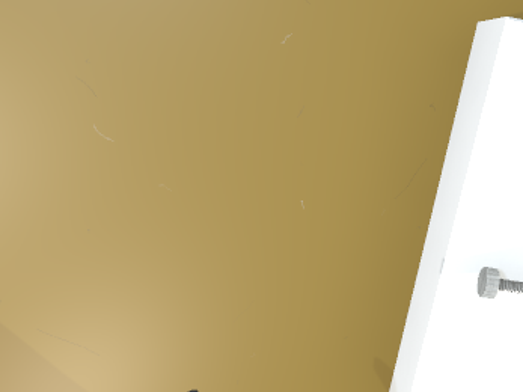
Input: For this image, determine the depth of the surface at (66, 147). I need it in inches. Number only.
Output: 8.6
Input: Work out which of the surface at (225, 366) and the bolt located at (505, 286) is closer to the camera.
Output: bolt located at (505, 286)
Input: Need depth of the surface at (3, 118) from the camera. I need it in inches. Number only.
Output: 8.6
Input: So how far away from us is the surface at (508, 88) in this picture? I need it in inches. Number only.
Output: 6.0
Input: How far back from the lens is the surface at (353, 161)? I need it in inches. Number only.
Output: 7.9
